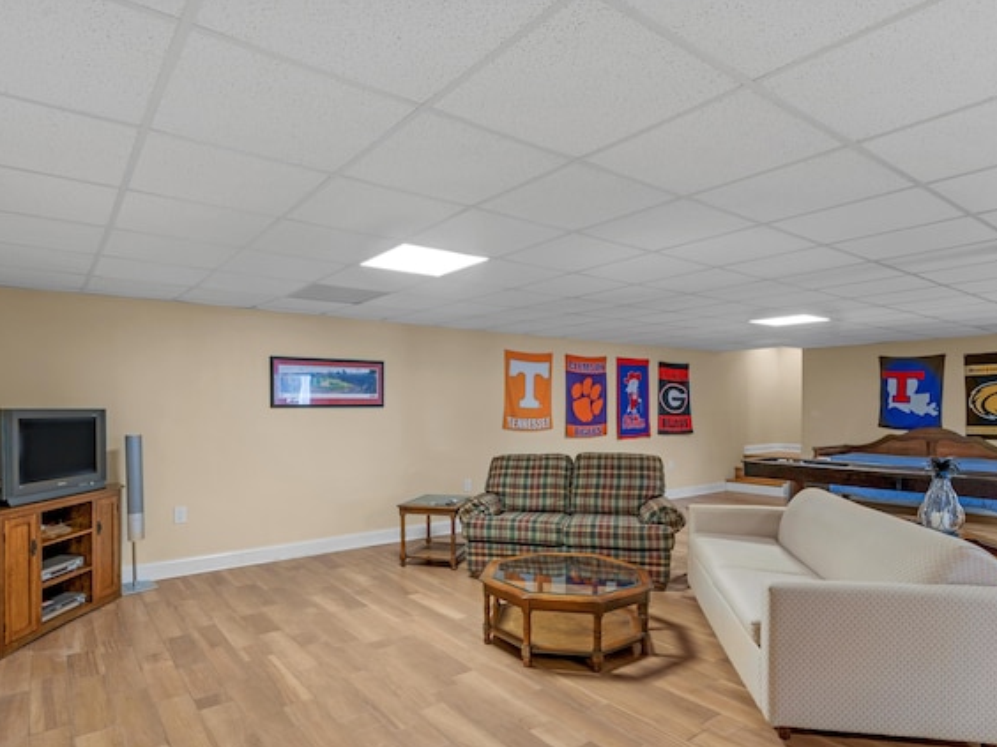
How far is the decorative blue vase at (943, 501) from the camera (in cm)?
302.5
